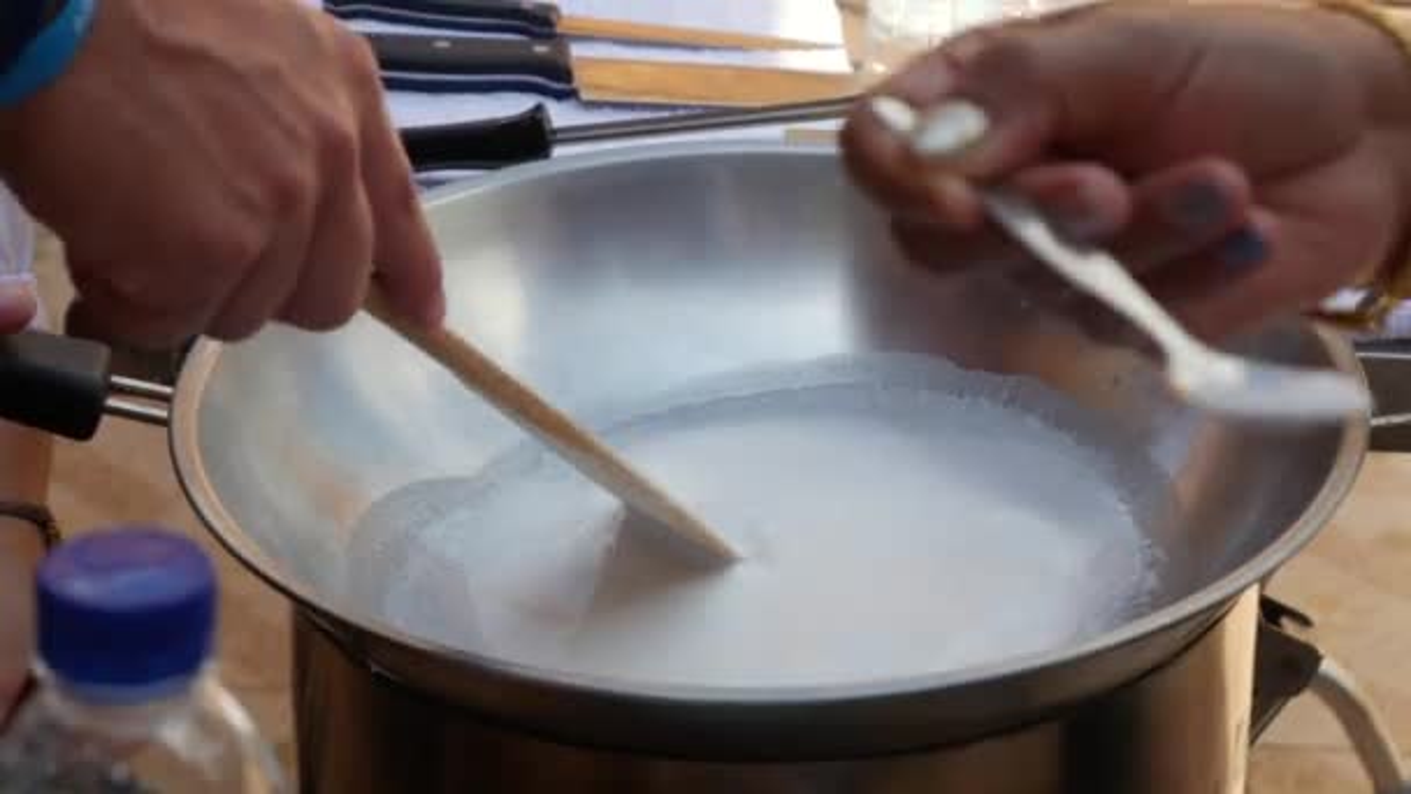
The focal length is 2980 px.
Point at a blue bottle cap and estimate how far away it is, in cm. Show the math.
Position in the image: (126, 609)
Edge pixels: (40, 628), (214, 590)
Size in the image = sqrt((214 - 40)^2 + (628 - 590)^2) = 178 px
Real size: about 3.2 cm
Depth = focal length * real size / size in the image = 2980 * 3.2 / 178 = 53.6 cm
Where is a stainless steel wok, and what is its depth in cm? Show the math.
Position in the image: (683, 321)
Edge pixels: (182, 386), (1351, 479)
Size in the image = sqrt((1351 - 182)^2 + (479 - 386)^2) = 1173 px
Real size: about 32.7 cm
Depth = focal length * real size / size in the image = 2980 * 32.7 / 1173 = 83.1 cm
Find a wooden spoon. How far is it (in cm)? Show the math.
Position in the image: (553, 430)
Edge pixels: (367, 296), (734, 560)
Size in the image = sqrt((734 - 367)^2 + (560 - 296)^2) = 452 px
Real size: about 11.2 cm
Depth = focal length * real size / size in the image = 2980 * 11.2 / 452 = 73.8 cm
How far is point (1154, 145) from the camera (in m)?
0.704
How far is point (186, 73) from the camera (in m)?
0.647
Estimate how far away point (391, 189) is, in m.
0.694
